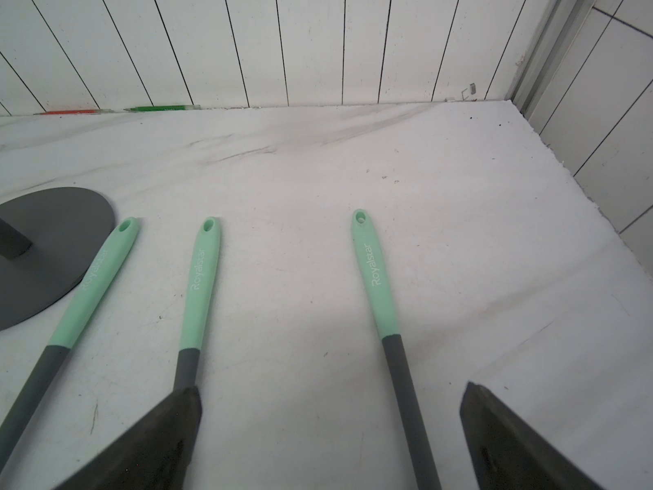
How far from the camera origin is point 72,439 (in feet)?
0.50

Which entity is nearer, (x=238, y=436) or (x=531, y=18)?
(x=238, y=436)

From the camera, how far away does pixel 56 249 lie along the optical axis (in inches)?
8.88

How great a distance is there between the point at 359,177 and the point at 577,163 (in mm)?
223

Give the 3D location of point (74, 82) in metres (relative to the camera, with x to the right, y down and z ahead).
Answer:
(-0.337, -0.203, 0.368)

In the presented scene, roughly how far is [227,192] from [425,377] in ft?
0.72

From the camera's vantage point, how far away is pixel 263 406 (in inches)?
6.22

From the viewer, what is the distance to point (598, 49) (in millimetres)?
262

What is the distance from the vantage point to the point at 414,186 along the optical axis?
0.26 metres

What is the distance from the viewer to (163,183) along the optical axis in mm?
274

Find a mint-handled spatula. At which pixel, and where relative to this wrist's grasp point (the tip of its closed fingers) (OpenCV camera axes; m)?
(376, 272), offset (0.035, -0.032, 0.106)

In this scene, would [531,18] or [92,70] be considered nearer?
[531,18]

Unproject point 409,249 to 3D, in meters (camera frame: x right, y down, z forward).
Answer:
(0.067, 0.003, 0.219)

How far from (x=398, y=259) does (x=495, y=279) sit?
0.07m

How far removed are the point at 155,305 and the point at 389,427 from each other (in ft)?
0.57

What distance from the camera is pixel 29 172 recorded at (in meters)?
0.29

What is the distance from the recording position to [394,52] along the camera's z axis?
346mm
